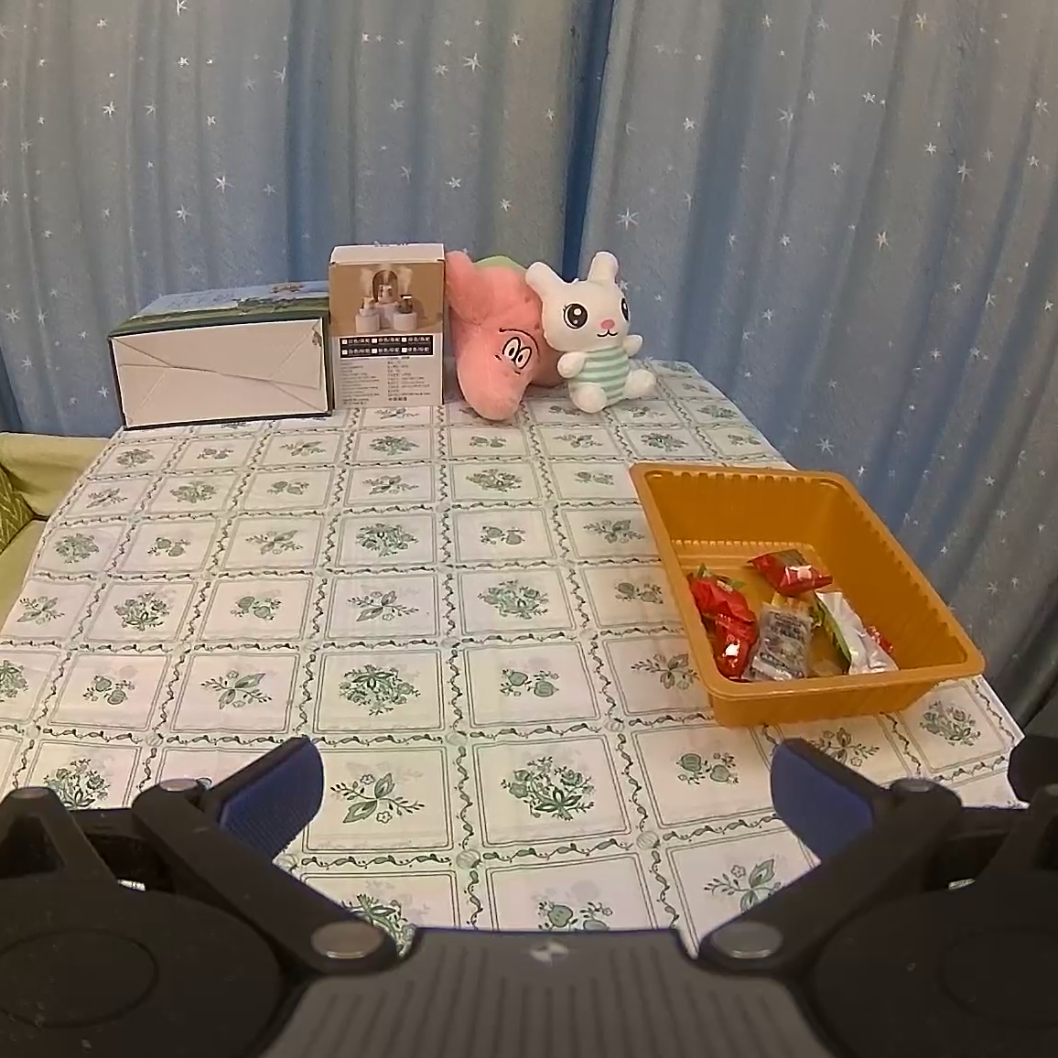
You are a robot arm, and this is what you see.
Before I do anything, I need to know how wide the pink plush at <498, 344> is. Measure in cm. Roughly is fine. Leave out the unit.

11

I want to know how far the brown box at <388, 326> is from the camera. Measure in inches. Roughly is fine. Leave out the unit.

29

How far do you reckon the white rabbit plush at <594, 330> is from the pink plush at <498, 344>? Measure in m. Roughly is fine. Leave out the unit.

0.11

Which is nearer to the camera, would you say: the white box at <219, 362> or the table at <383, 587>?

table

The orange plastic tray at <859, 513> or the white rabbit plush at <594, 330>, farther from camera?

white rabbit plush

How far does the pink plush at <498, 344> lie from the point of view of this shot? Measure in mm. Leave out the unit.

766

